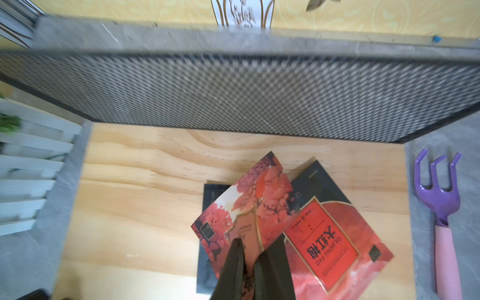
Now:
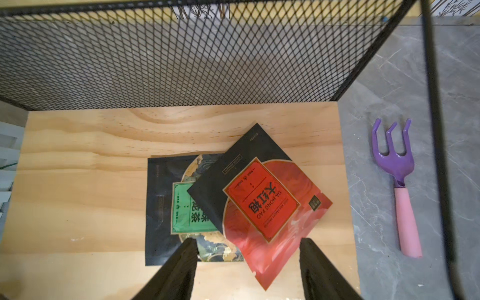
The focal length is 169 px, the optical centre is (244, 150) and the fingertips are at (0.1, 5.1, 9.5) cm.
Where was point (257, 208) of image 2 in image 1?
[316, 254]
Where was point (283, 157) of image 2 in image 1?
[342, 199]
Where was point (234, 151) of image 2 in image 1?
[292, 187]
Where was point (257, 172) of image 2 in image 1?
[315, 213]
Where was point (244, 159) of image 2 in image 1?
[302, 198]
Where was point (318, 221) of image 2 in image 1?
[377, 274]
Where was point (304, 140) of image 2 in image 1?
[366, 183]
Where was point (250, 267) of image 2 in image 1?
out of view
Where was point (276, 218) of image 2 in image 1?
[335, 267]
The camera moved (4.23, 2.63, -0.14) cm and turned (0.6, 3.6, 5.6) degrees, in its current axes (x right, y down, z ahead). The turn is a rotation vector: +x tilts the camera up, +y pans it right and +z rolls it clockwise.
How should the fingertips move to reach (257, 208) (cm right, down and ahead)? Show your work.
Same point in image 1: (316, 254)
Lens distortion: small
Without the rotation = (316, 254) rotated by (-0.6, -3.6, -5.6) degrees = (314, 247)
Parallax in x = 314 - 257 = 57 px
Pixels from centre = 314 - 244 = 70 px
Depth = (focal length * move right - pixels from centre * move ahead) / parallax = (169 * 4.23 - 70 * (-0.14)) / 57 = (714.87 - (-9.8)) / 57 = 724.67 / 57 = 12.7 cm
Right of the camera: about 0.9 cm
Down from the camera: about 4.1 cm
Offset = (right, down, depth) - fingertips = (0.9, 4.1, 12.7) - (0.1, 5.1, 9.5) = (0.8, -1.0, 3.2) cm
Is that point where the fingertips would close? no
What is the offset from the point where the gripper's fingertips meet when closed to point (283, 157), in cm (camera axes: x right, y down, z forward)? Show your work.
Same point in image 1: (342, 199)
Lens distortion: small
Without the rotation = (342, 199) rotated by (-0.6, -3.6, -5.6) degrees = (333, 190)
Parallax in x = 333 - 283 = 50 px
Pixels from centre = 333 - 244 = 89 px
Depth = (focal length * move right - pixels from centre * move ahead) / parallax = (169 * 4.23 - 89 * (-0.14)) / 50 = (714.87 - (-12.46)) / 50 = 727.33 / 50 = 14.5 cm
Right of the camera = (x - centre x) * depth / focal length = (283 - 244) * 14.5 / 169 = 3.3 cm
Down from the camera = (y - centre y) * depth / focal length = (157 - 150) * 14.5 / 169 = 0.6 cm
Offset = (right, down, depth) - fingertips = (3.3, 0.6, 14.5) - (0.1, 5.1, 9.5) = (3.2, -4.5, 5.0) cm
Is that point where the fingertips would close? no
